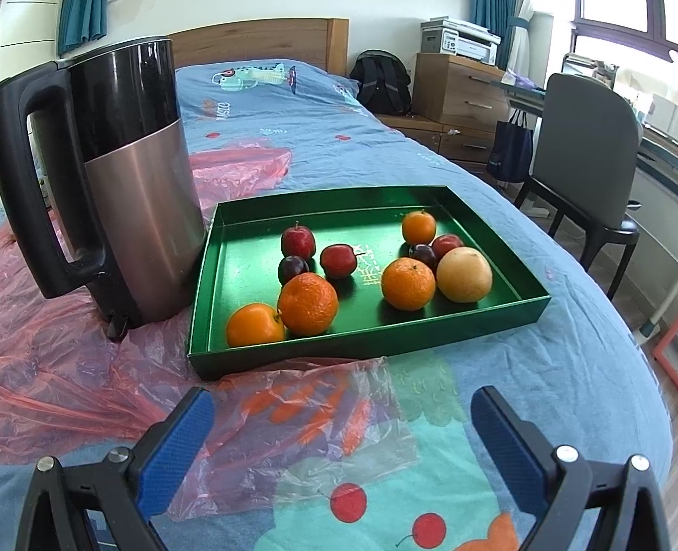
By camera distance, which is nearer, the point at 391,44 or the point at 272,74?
the point at 272,74

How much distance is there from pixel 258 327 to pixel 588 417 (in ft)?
0.835

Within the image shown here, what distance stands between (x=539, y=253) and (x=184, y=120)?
1.151 m

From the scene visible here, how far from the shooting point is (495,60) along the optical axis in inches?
53.29

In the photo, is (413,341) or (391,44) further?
(391,44)

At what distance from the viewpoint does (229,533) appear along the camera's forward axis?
0.112 meters

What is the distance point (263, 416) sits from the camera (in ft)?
0.544

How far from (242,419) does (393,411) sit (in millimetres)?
94

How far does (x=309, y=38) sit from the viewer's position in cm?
133.8

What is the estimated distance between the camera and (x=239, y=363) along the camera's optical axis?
0.188 meters

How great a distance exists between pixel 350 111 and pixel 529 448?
1.247m

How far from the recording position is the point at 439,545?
111 millimetres

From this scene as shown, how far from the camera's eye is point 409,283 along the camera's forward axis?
0.774ft

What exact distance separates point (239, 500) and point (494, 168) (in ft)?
5.698

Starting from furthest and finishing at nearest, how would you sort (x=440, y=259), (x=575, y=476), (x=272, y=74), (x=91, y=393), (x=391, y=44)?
1. (x=391, y=44)
2. (x=272, y=74)
3. (x=440, y=259)
4. (x=91, y=393)
5. (x=575, y=476)

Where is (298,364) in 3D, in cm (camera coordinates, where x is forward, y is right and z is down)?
(19.4, -2.7, 5.8)

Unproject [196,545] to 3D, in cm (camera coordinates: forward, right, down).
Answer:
(10.3, -7.9, 14.4)

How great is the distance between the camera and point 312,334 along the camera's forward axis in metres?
0.216

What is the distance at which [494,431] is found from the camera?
8.2cm

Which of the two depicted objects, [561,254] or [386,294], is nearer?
[386,294]

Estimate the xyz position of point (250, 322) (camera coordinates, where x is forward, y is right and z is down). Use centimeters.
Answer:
(19.6, -5.9, 3.1)

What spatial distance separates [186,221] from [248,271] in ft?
0.258

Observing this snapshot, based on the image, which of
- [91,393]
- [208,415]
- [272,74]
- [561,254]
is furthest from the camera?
[272,74]
